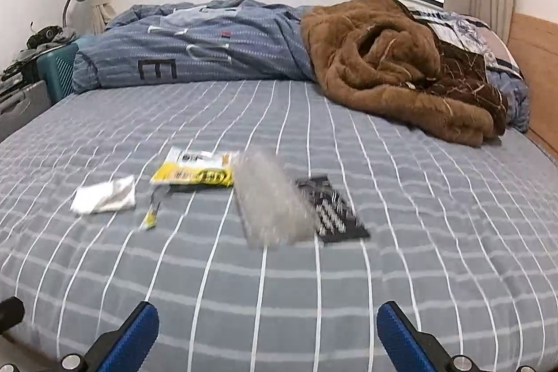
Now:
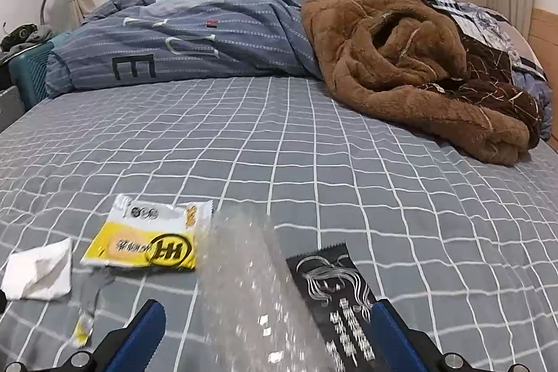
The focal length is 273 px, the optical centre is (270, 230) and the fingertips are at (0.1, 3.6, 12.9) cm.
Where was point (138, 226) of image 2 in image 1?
[189, 164]
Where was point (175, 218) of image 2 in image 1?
[214, 161]
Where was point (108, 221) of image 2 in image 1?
[166, 162]
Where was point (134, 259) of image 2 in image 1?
[188, 180]
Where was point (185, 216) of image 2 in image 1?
[221, 160]
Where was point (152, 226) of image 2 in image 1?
[199, 165]
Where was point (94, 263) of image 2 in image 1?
[159, 183]
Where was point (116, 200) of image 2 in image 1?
[169, 152]
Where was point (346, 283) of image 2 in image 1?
[327, 194]
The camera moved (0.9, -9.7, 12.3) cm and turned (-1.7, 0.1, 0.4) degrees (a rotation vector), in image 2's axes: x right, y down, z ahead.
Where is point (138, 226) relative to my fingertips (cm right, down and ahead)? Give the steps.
Match in image 1: (189, 164)
Lens distortion: too large to triangulate
Depth by eye: about 23.3 cm
Right of the camera: about -12.3 cm
Down from the camera: about -0.4 cm
From the fingertips = (right, down, depth) - fingertips = (-12.3, -0.4, 23.3) - (0.1, 3.6, 12.9) = (-12.4, -4.0, 10.4) cm
If I closed now, would that point be between the fingertips? no
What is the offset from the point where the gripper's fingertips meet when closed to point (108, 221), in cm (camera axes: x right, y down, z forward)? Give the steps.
Match in image 1: (166, 162)
Lens distortion: too large to triangulate
Depth by eye: about 23.2 cm
Right of the camera: about -15.7 cm
Down from the camera: about -0.9 cm
From the fingertips = (right, down, depth) - fingertips = (-15.7, -0.9, 23.2) - (0.1, 3.6, 12.9) = (-15.8, -4.5, 10.3) cm
If I closed now, would that point be between the fingertips? no
